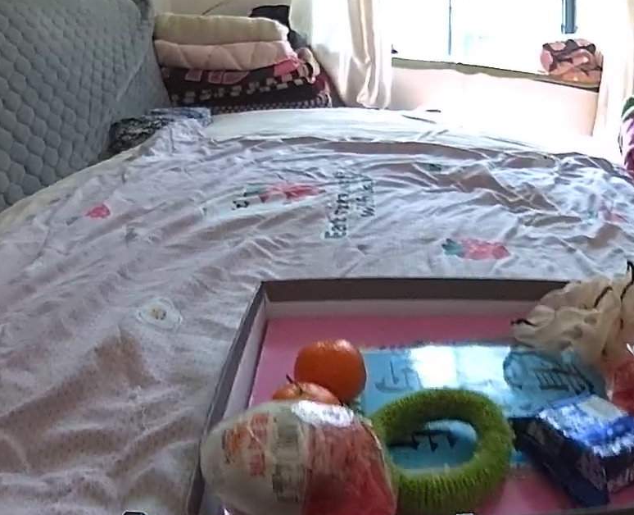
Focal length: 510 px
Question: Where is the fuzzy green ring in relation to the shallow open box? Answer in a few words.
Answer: Inside the box

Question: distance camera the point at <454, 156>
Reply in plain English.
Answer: I'd say 87.4 centimeters.

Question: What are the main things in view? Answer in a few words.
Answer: Bed, open box, orange fruits, green fuzzy ring, plastic-wrapped item, blue packet, scrunchie-like cloth, folded bedding, curtains, window

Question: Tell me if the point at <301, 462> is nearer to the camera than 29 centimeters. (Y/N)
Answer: Y

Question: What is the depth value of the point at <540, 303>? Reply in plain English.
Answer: The camera is 34.1 centimeters from the point at <540, 303>.

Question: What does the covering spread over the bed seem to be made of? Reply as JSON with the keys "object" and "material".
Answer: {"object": "bed covering", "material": "fabric"}

